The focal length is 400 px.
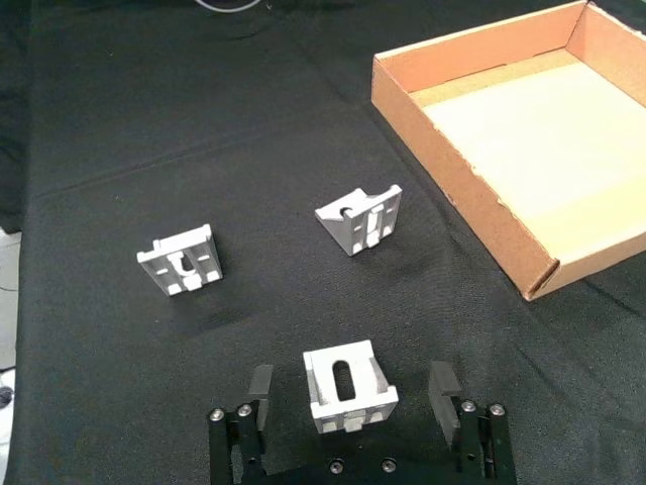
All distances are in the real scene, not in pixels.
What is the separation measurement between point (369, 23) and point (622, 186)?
269 millimetres

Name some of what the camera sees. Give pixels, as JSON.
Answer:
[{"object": "angle iron", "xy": [349, 393]}]

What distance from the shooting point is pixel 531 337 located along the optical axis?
213mm

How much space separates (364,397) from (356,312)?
2.68 inches

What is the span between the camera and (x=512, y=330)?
21.5 cm

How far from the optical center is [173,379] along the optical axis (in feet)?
0.670

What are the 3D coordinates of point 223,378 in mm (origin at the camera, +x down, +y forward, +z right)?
(70, 204, -51)

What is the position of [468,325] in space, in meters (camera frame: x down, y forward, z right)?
(0.045, 0.217, 0.080)

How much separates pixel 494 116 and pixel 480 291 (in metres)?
0.157

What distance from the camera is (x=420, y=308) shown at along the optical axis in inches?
8.79

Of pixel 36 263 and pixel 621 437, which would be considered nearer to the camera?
pixel 621 437

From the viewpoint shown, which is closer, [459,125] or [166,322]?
[166,322]

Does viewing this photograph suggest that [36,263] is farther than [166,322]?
Yes

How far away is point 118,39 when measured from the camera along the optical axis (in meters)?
0.386

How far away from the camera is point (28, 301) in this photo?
9.14 inches

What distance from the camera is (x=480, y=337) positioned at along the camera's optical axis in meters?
0.213

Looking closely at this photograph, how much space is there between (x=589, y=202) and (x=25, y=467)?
1.156ft

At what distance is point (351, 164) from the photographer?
28.6cm
